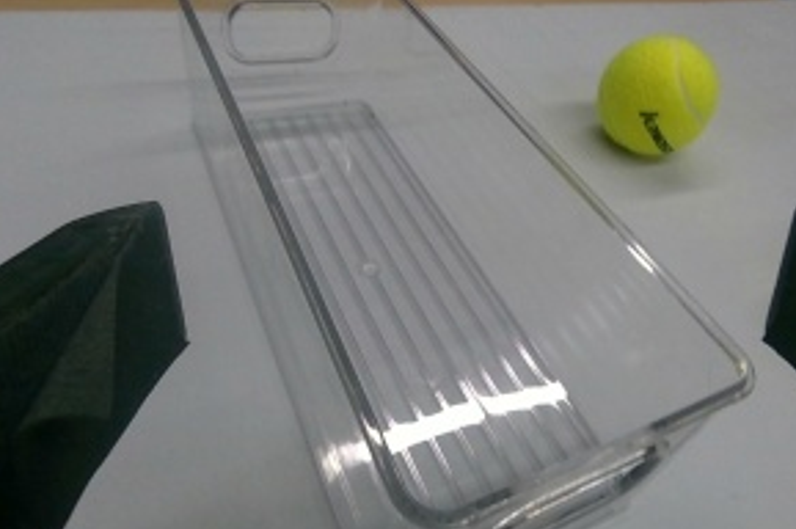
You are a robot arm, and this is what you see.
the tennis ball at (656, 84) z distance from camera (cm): 31.2
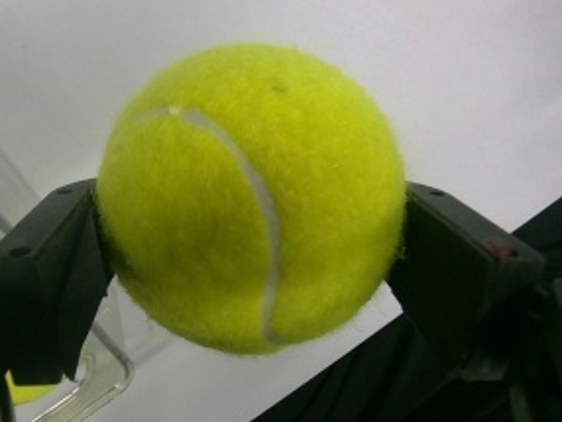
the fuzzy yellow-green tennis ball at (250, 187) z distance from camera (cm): 7.9
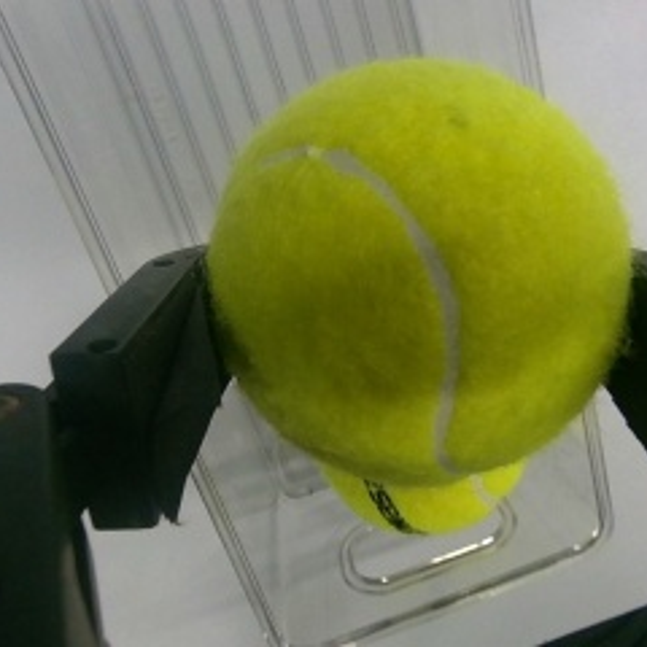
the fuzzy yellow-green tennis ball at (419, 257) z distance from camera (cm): 7.9
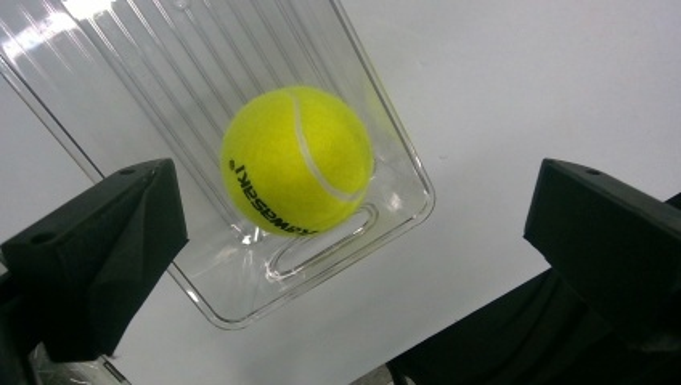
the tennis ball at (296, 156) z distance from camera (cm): 12.9
